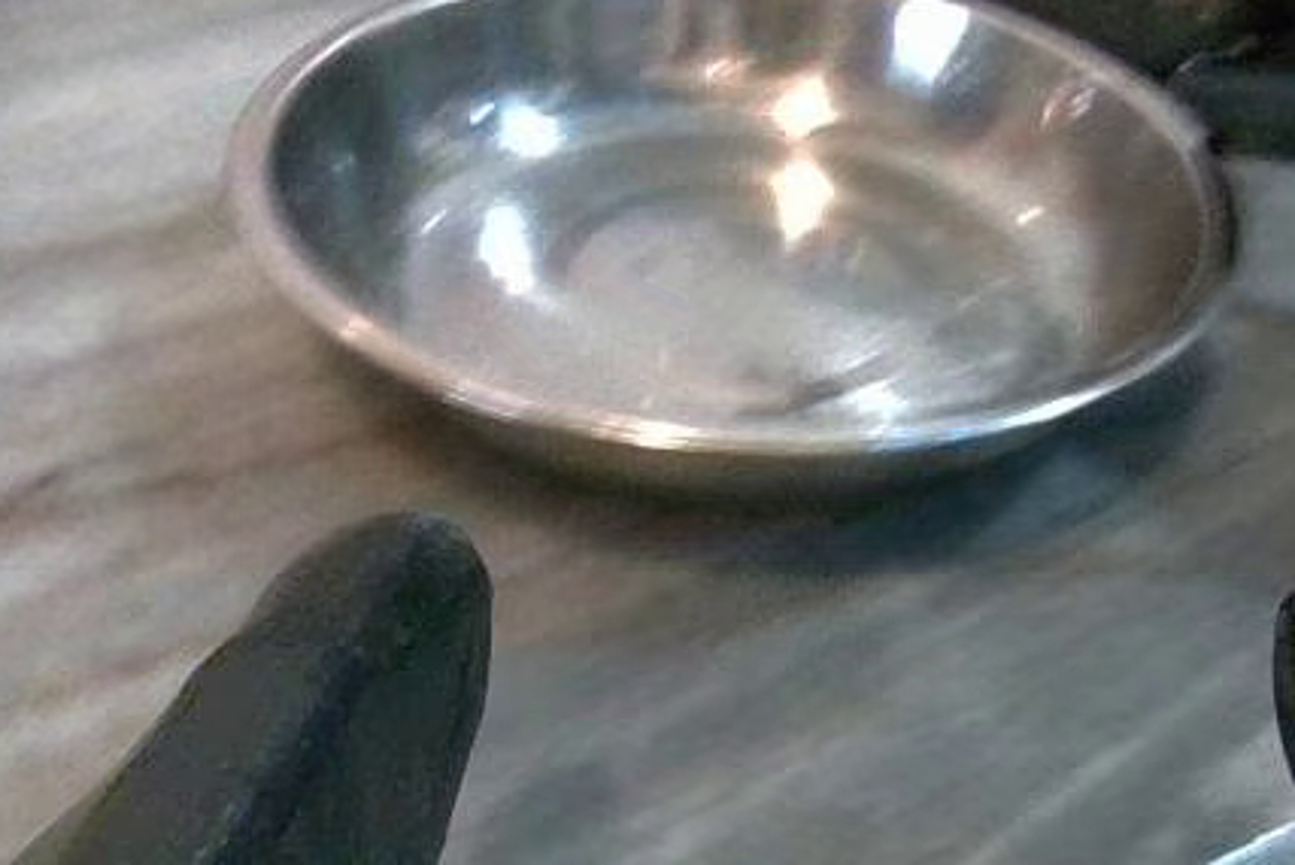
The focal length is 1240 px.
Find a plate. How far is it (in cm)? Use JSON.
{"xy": [726, 226], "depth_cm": 21.3}
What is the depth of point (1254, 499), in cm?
17.7
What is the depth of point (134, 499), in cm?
15.8
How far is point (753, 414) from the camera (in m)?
0.182
